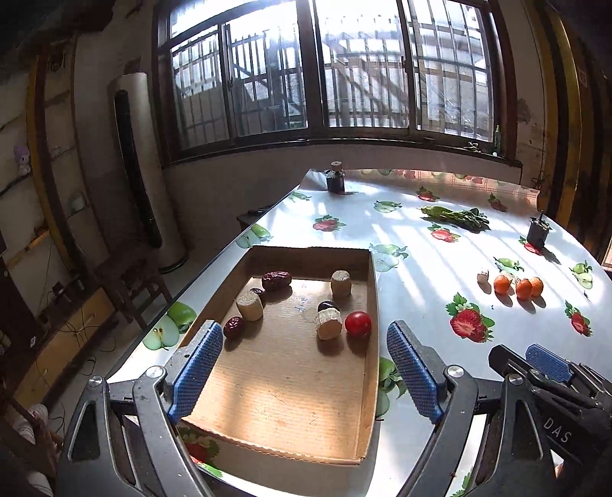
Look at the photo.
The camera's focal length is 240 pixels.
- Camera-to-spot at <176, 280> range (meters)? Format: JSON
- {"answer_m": 1.68}
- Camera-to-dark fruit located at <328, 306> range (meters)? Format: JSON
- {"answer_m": 0.28}
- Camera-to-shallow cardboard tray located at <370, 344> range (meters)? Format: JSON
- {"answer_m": 0.24}
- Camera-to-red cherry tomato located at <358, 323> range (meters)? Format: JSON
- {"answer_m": 0.25}
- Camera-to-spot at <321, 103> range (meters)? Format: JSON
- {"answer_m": 1.28}
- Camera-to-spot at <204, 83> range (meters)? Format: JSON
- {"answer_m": 1.33}
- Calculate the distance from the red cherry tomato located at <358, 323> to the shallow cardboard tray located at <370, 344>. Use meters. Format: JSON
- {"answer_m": 0.03}
